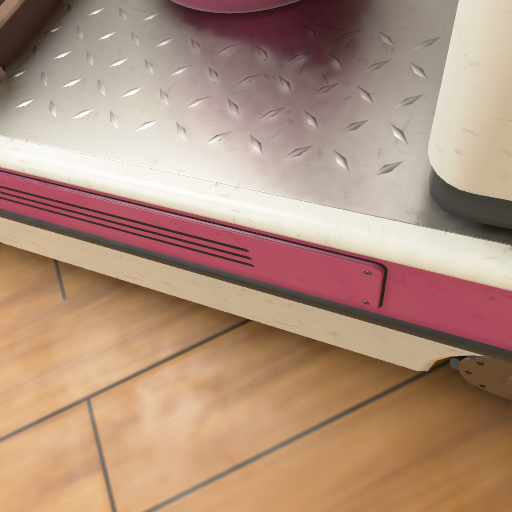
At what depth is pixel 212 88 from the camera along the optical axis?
338 millimetres

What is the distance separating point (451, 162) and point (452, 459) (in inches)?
12.32

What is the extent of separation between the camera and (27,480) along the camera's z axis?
1.558ft

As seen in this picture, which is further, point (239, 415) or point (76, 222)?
point (239, 415)

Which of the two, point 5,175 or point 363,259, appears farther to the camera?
point 5,175

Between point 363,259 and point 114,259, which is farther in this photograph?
point 114,259

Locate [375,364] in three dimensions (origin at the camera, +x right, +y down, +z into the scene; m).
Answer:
(0.119, 0.108, 0.472)

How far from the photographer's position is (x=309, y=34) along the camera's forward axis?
1.144ft

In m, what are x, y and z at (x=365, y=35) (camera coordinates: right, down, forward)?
(0.078, -0.158, 0.338)

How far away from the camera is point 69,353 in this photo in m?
0.536

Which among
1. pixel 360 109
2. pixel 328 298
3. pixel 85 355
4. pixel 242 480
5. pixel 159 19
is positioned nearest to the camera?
pixel 360 109

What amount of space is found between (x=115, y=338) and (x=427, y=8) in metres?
0.438

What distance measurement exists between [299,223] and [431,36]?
6.76 inches

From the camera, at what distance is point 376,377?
0.466m

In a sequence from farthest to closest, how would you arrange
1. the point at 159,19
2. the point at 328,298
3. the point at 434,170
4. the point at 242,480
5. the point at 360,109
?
the point at 242,480 → the point at 159,19 → the point at 328,298 → the point at 360,109 → the point at 434,170

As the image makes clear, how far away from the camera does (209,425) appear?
0.471m

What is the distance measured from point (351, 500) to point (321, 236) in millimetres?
275

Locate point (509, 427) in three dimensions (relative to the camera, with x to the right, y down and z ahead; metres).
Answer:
(0.228, 0.154, 0.425)

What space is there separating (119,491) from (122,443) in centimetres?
4.4

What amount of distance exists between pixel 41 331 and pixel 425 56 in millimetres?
490

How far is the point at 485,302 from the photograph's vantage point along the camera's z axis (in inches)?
10.65

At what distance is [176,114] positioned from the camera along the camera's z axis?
332mm

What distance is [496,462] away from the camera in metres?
0.413
